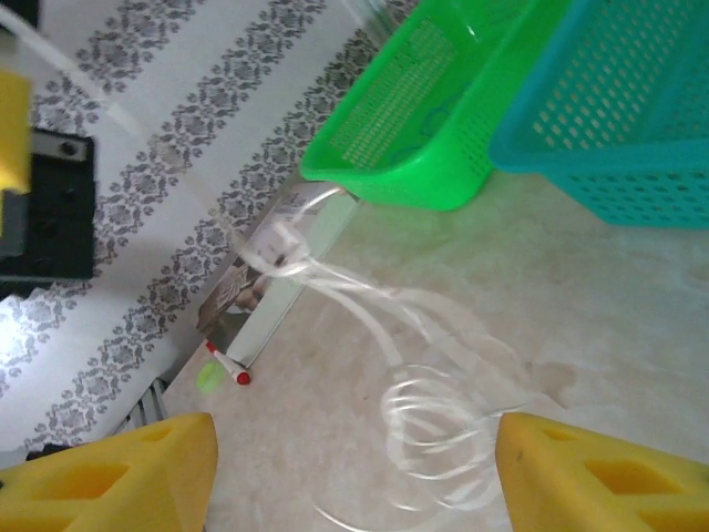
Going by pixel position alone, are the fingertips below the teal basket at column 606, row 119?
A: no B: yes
B
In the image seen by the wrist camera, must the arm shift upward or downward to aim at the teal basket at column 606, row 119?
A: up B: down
A
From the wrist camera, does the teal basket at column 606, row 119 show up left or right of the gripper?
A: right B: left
A
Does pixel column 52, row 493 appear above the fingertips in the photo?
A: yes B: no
B
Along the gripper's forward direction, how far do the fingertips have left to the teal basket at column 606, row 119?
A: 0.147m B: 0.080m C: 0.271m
C
